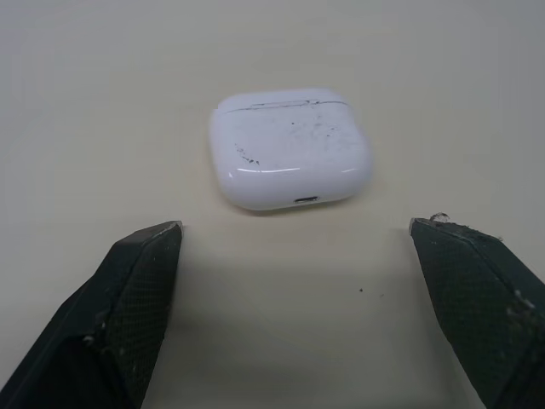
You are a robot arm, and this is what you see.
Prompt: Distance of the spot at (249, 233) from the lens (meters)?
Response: 0.105

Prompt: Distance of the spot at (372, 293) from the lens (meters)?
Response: 0.097

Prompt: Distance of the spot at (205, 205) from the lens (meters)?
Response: 0.108

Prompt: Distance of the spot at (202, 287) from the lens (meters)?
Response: 0.095

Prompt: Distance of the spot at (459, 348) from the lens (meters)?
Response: 0.075

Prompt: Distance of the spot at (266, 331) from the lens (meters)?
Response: 0.090

